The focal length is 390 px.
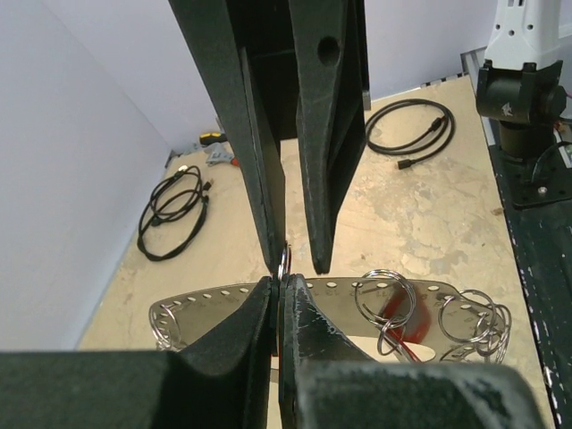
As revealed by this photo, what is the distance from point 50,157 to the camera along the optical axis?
74.5 centimetres

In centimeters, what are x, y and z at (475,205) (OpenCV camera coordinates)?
(25.8, -1.3, 50.7)

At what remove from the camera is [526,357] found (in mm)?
369

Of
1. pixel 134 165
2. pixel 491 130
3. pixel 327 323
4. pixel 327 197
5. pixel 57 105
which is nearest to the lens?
pixel 327 323

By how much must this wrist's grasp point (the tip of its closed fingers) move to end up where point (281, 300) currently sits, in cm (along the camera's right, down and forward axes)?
(0.0, 0.2, -2.5)

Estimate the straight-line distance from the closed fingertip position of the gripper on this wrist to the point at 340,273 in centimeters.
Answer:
40.1

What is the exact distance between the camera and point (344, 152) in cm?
17.0

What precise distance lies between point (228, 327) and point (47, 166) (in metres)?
0.785

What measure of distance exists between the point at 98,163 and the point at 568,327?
2.813ft

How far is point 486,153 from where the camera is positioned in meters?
0.553

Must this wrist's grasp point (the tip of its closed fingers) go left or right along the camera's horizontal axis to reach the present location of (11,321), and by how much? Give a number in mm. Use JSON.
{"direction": "left", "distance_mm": 447}

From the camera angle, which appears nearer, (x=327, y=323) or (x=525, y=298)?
(x=327, y=323)

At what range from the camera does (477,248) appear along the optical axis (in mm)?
467

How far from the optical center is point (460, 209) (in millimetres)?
515

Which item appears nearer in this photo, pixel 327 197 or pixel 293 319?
pixel 293 319

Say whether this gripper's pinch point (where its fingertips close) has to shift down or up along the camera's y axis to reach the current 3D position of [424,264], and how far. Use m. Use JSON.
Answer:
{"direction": "down", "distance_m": 0.039}

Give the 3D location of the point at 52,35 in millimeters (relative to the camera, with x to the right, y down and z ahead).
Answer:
(-468, -360, 790)

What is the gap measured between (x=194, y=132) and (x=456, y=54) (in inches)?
24.88

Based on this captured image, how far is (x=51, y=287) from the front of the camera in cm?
70.5

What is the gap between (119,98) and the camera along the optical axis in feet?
3.000

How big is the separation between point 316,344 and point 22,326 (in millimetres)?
742

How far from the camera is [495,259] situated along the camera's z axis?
447mm

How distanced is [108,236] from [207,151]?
289mm

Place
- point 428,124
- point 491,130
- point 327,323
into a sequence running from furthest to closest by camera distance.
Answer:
point 428,124, point 491,130, point 327,323

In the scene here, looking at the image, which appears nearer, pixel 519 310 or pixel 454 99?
pixel 519 310

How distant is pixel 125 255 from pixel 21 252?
18.4cm

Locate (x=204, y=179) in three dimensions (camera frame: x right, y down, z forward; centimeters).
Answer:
(-17.9, -7.8, 86.0)
